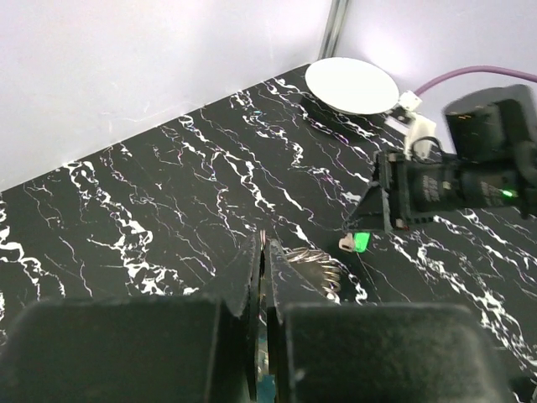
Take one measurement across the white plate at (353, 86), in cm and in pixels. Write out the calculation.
True size ≈ 20.5 cm
Opposite edges: (306, 82), (397, 90)
Size in the image = √((397 − 306)² + (90 − 82)²) = 91 px
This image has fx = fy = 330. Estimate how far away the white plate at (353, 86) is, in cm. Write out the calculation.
Distance from the camera = focal length × true size ÷ size in the image = 330 × 20.5 ÷ 91 = 74.3 cm
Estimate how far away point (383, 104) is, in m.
0.70
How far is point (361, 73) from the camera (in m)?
0.76
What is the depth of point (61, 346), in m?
0.03
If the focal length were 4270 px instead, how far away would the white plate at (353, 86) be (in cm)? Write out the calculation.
Distance from the camera = focal length × true size ÷ size in the image = 4270 × 20.5 ÷ 91 = 961.9 cm
